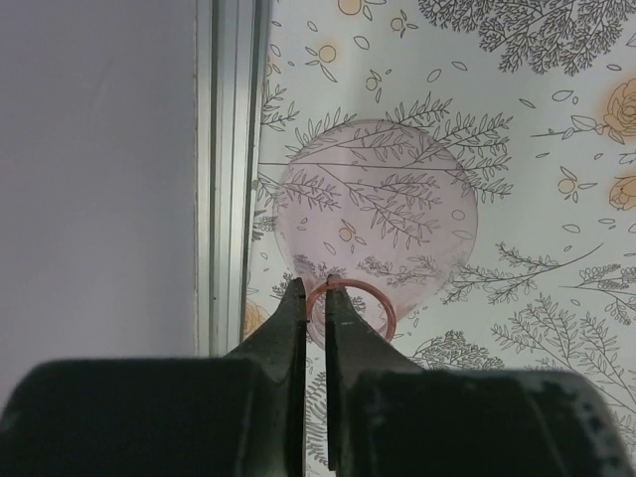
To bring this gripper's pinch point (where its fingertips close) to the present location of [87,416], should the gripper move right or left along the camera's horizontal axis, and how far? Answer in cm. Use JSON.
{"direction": "left", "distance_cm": 1.7}

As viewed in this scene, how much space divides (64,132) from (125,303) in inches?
4.17

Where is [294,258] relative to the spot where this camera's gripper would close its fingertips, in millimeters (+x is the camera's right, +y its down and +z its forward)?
(-16, -8, 91)

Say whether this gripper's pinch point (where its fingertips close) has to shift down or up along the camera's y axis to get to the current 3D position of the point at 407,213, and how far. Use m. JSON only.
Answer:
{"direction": "up", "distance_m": 0.034}

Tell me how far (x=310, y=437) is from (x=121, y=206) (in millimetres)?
173

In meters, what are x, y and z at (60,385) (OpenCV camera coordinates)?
(-0.022, 0.012, 0.032)

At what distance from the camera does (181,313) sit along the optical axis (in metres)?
0.288

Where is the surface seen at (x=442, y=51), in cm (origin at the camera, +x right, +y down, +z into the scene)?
(5.6, -8.9, 18.3)

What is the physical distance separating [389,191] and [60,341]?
0.180 meters

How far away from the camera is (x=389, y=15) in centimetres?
18.2

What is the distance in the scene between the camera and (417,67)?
0.188 meters

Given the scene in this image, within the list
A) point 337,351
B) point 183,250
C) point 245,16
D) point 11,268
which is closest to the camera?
point 337,351

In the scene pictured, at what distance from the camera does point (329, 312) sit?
109 mm

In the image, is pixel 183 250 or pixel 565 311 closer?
pixel 565 311

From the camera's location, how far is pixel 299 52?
0.196m

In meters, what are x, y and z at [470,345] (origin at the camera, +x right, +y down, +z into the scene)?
(0.090, 0.065, 0.238)

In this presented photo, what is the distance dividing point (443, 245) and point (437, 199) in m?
0.027

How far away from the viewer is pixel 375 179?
8.36 inches

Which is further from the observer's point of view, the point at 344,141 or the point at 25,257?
the point at 344,141

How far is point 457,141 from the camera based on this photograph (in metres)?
0.197

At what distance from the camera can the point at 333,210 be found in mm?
223

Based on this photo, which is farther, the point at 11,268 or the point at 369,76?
the point at 369,76

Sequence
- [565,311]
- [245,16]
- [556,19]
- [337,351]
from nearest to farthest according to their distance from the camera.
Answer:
[337,351]
[556,19]
[245,16]
[565,311]

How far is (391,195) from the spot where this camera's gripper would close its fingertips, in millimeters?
87

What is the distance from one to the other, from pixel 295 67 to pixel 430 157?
0.084 metres

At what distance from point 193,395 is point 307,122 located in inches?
7.54

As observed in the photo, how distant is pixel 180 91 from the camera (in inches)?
9.06
